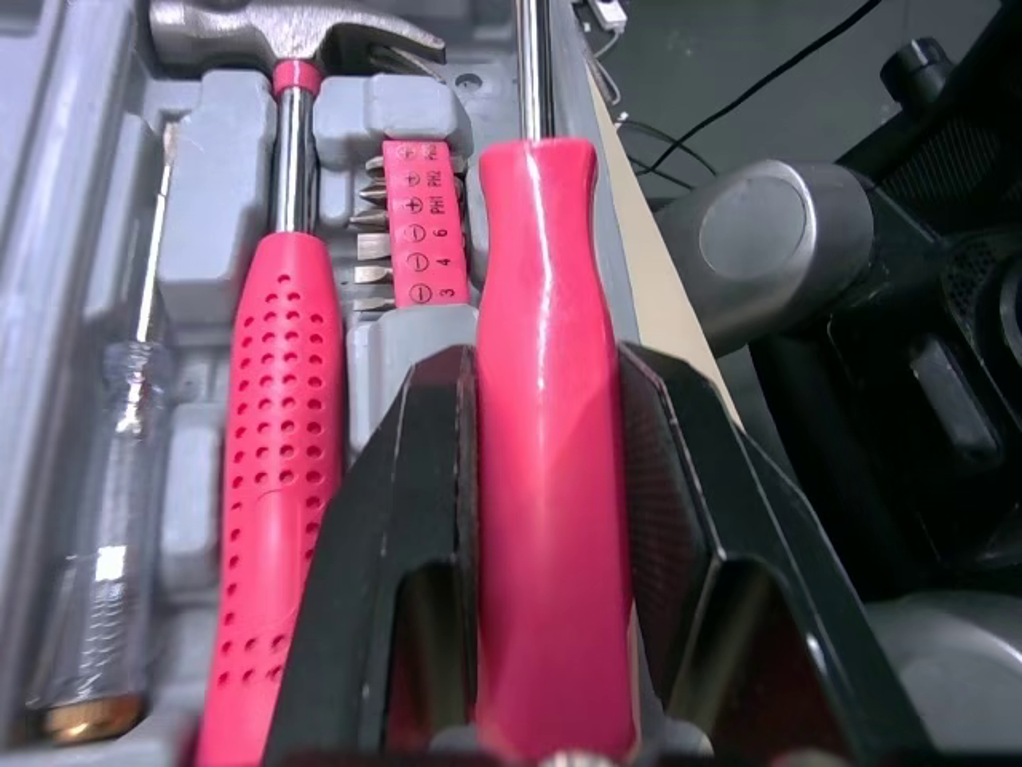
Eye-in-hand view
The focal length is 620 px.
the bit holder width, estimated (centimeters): 1.4
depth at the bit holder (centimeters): 12.1
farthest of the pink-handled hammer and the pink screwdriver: pink-handled hammer
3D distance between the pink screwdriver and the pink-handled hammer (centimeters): 5.1
